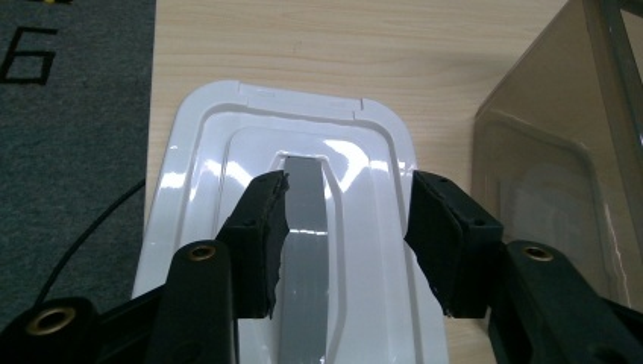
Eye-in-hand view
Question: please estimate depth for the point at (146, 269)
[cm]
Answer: Roughly 17.5 centimeters.

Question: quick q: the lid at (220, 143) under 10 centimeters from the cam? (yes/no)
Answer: No

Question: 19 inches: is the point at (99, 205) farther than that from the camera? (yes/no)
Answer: Yes

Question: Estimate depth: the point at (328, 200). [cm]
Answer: Roughly 22.2 centimeters.

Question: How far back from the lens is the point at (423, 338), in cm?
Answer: Its depth is about 19.1 centimeters.

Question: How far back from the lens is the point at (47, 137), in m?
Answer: Approximately 0.787 meters.

